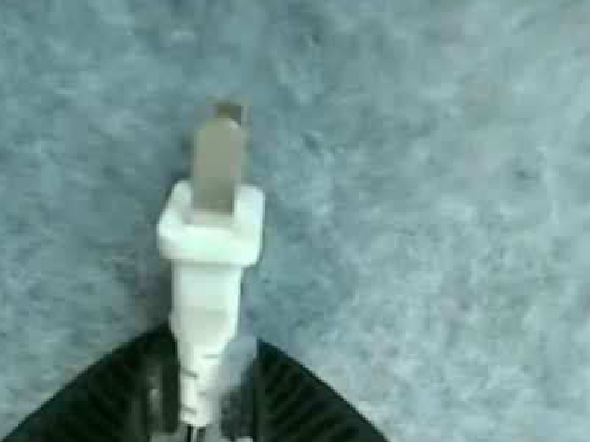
The range from the camera to the spot at pixel column 311, row 397 is 10.4 cm.
The spot at pixel column 180, row 174 sits 9.6 cm from the camera.
From the spot at pixel column 311, row 397 to the spot at pixel column 203, row 218 it is 3.4 cm.
The spot at pixel column 420, row 419 lies at roughly 11.3 cm from the camera.
Seen from the camera, the spot at pixel column 203, row 218 lies at a depth of 8.9 cm.
